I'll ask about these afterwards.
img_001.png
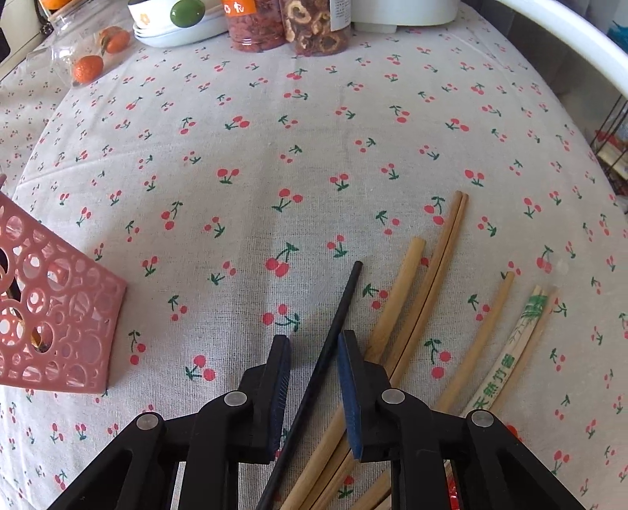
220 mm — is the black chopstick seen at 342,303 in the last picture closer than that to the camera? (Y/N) Y
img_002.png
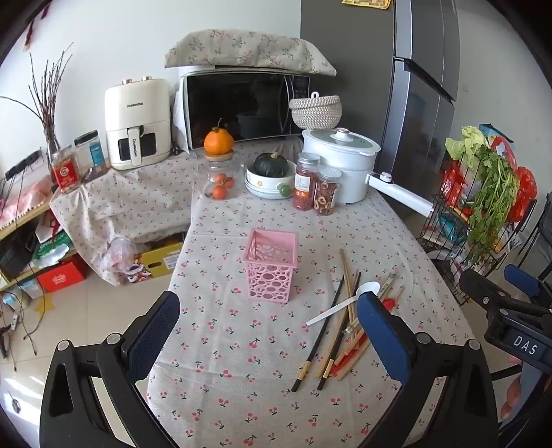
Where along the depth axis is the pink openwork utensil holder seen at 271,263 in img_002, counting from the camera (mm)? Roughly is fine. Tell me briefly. Looks like 292 mm.
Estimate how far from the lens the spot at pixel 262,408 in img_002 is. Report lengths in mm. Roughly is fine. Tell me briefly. It's about 209 mm away.
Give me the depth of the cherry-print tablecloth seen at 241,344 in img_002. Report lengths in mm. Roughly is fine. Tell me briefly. 288 mm, roughly.
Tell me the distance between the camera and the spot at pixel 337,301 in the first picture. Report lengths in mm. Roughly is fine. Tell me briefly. Estimated at 132 mm.
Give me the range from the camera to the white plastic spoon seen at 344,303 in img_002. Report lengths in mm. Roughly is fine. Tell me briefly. It's about 334 mm away.
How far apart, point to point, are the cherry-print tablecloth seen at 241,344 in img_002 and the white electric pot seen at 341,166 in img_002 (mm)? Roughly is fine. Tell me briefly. ~468 mm
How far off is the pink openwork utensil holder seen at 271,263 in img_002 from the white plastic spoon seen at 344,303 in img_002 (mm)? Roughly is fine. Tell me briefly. Best guess: 156 mm.
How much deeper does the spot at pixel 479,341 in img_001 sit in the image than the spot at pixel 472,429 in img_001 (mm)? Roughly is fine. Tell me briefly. Roughly 57 mm farther from the camera.
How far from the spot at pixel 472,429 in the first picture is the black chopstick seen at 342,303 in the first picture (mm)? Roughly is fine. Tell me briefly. approx 81 mm
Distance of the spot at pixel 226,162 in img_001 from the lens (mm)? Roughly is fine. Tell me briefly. Depth: 165 mm.
